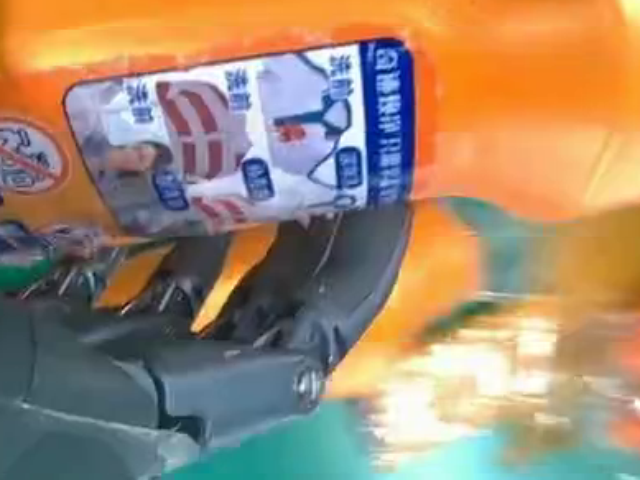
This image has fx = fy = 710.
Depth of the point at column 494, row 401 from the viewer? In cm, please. It's roughly 50.1 centimetres from the lens.
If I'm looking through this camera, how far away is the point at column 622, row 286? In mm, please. Around 468 millimetres.
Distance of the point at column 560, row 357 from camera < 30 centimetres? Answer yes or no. No
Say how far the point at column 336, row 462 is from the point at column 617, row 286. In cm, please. approx 20.8 centimetres
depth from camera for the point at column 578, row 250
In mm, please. Somewhere near 414 millimetres.
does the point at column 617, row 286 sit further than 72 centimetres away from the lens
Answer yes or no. No
